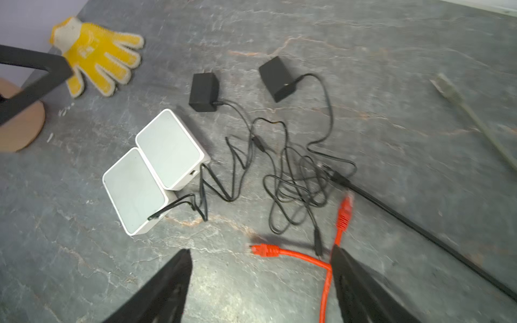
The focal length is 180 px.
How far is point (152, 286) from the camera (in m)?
0.071
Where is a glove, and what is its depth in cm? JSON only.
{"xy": [97, 53], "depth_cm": 36.0}
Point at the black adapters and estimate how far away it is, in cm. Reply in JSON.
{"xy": [204, 92], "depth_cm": 26.8}
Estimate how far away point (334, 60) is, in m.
0.272
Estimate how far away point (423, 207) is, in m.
0.208
